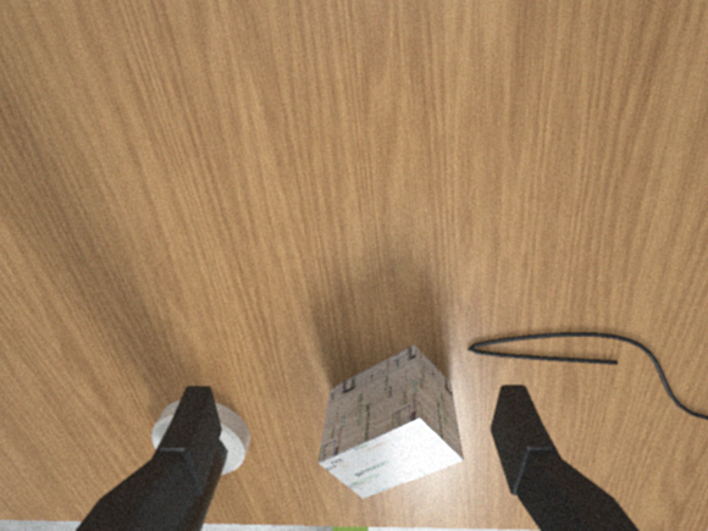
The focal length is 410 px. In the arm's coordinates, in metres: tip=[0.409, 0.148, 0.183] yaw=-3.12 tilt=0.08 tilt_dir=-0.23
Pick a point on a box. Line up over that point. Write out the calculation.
Box: at (391, 425)
Spot straight below the gripper: (373, 215)
Error right in the image ≈ 0.017 m
Error up in the image ≈ -0.127 m
Image right, in the arm's axes = (cos(yaw), sin(yaw)) = (cos(-3.12), sin(-3.12)) = (-1.000, -0.022)
Image up, in the arm's axes = (-sin(yaw), cos(yaw)) = (0.022, -1.000)
Move = error right * image right + error up * image up = 0.017 * (-1.000, -0.022) + (-0.127) * (0.022, -1.000) = (-0.020, 0.127) m
Goal = tip + move = (0.409, 0.148) + (-0.020, 0.127) = (0.389, 0.275) m
Distance to move = sqrt((-0.020)^2 + 0.127^2) = 0.129 m
Lined up before the move (within 0.02 m)? 0.129 >= 0.02, so no
